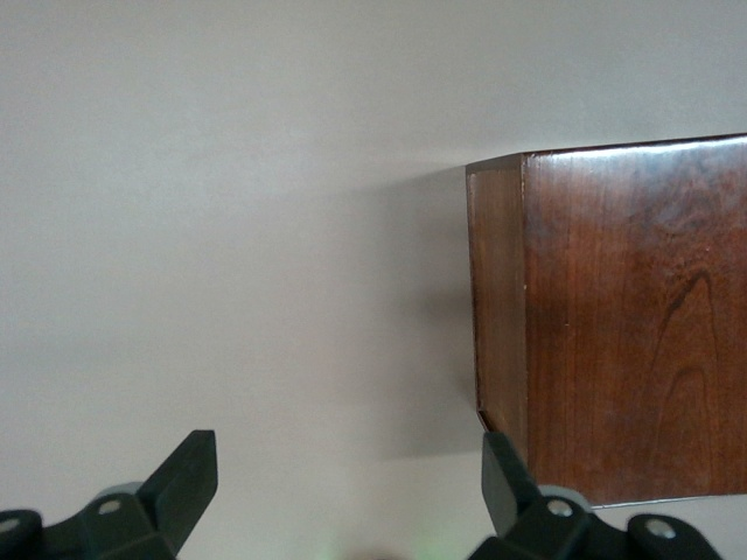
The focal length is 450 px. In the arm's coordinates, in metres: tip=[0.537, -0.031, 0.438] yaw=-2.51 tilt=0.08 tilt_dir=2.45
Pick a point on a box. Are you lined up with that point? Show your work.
Box: pixel (630, 328)
Going straight down, the gripper lands at: (362, 275)
Offset right in the picture ~ 0.241 m
Offset up in the picture ~ -0.021 m
Picture right, in the arm's axes = (cos(yaw), sin(yaw)) = (cos(-2.51), sin(-2.51)) = (-0.807, -0.590)
Picture up, in the arm's axes = (-sin(yaw), cos(yaw)) = (0.590, -0.807)
Move = offset right * picture right + offset up * picture up = 0.241 * (-0.807, -0.590) + (-0.021) * (0.590, -0.807) = (-0.207, -0.125) m
Goal = tip + move = (0.537, -0.031) + (-0.207, -0.125) = (0.330, -0.156) m
Distance to move = sqrt((-0.207)**2 + (-0.125)**2) = 0.242 m
Lined up (within 0.02 m)? 0.242 >= 0.02, so no
